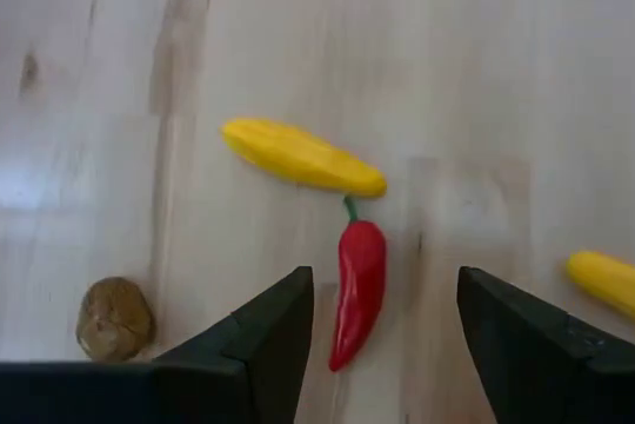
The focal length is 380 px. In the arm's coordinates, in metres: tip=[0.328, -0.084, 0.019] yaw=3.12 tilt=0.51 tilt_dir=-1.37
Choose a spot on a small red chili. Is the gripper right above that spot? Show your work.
Small red chili: at (363, 242)
Spot straight below the gripper: (390, 280)
Gap right in the picture ≈ -0.008 m
Gap up in the picture ≈ 0.013 m
Picture right, in the arm's axes = (cos(yaw), sin(yaw)) = (cos(3.12), sin(3.12)) = (-1.000, 0.022)
Picture up, in the arm's axes = (-sin(yaw), cos(yaw)) = (-0.022, -1.000)
Move = gap right * picture right + gap up * picture up = -0.008 * (-1.000, 0.022) + 0.013 * (-0.022, -1.000) = (0.008, -0.013) m
New position = tip + move = (0.328, -0.084) + (0.008, -0.013) = (0.336, -0.097) m
Length of the move = sqrt(0.008^2 + (-0.013)^2) = 0.015 m
Lined up (within 0.02 m)? 0.015 < 0.02, so yes
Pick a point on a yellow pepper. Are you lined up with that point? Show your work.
Yellow pepper: at (272, 143)
Spot straight below the gripper: (390, 280)
Gap right in the picture ≈ -0.040 m
Gap up in the picture ≈ 0.047 m
Picture right, in the arm's axes = (cos(yaw), sin(yaw)) = (cos(3.12), sin(3.12)) = (-1.000, 0.022)
Picture up, in the arm's axes = (-sin(yaw), cos(yaw)) = (-0.022, -1.000)
Move = gap right * picture right + gap up * picture up = -0.040 * (-1.000, 0.022) + 0.047 * (-0.022, -1.000) = (0.039, -0.048) m
New position = tip + move = (0.328, -0.084) + (0.039, -0.048) = (0.367, -0.132) m
Length of the move = sqrt(0.039^2 + (-0.048)^2) = 0.062 m
Lined up (within 0.02 m)? 0.062 >= 0.02, so no
